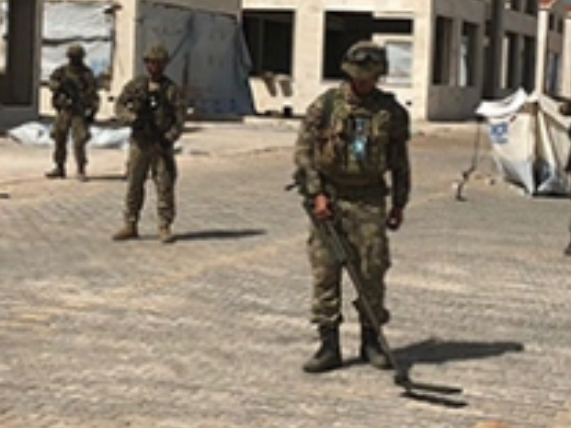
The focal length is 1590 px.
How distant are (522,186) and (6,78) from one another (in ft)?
50.0

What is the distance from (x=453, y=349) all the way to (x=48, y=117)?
2648 cm

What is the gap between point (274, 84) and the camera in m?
48.9

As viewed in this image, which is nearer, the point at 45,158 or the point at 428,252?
the point at 428,252

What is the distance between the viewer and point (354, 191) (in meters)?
8.41

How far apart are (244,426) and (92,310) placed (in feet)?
10.4

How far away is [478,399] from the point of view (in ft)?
25.5

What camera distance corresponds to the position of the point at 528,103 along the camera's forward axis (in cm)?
2159

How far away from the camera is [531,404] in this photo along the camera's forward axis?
7698mm

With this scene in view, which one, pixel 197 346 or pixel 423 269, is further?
pixel 423 269

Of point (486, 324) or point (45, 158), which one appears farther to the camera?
point (45, 158)

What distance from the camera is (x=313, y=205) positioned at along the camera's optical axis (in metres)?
8.30

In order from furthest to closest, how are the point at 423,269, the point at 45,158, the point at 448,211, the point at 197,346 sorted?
the point at 45,158 > the point at 448,211 > the point at 423,269 > the point at 197,346

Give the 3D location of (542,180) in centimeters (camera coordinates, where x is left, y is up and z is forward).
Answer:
(-342, 44, 2128)

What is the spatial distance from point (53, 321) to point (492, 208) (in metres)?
10.5

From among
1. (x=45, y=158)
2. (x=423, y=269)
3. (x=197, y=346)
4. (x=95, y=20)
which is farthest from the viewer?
(x=95, y=20)

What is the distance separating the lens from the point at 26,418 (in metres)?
6.97

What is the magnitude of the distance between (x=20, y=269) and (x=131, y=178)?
2.05m

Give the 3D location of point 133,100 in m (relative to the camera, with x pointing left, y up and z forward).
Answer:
(1.27, 0.94, 13.32)

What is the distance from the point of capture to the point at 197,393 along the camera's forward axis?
765cm

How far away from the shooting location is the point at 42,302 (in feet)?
33.5

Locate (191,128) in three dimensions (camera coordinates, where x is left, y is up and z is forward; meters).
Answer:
(2.12, 1.92, 35.90)

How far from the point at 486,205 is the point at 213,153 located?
9171 mm
